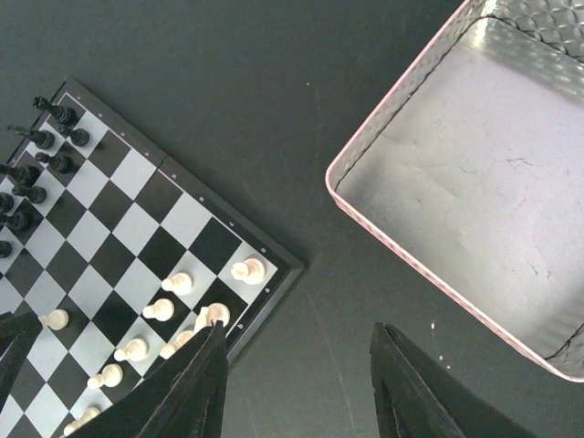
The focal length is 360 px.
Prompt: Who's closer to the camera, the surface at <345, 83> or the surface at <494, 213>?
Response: surface at <494, 213>

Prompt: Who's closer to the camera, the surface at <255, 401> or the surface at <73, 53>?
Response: surface at <255, 401>

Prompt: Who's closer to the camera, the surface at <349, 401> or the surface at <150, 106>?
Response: surface at <349, 401>

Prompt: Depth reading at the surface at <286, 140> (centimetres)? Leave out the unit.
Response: 27.8

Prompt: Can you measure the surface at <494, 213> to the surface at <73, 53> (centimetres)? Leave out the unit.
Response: 39.6

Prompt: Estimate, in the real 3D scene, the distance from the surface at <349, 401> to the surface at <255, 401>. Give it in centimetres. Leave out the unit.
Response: 6.7

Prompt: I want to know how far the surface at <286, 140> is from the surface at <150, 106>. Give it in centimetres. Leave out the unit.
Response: 13.1

